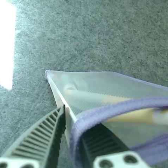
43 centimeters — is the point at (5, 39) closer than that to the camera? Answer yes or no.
yes
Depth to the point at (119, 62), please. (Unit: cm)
Somewhere near 33.1 centimeters.
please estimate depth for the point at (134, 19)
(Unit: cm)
Depth: 36.4 centimeters.
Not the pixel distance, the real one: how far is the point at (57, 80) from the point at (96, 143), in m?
Roughly 0.149 meters in a straight line.
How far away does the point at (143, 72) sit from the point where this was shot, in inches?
Looks like 13.3 inches.
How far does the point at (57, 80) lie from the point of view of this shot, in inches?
I'd say 9.0 inches.
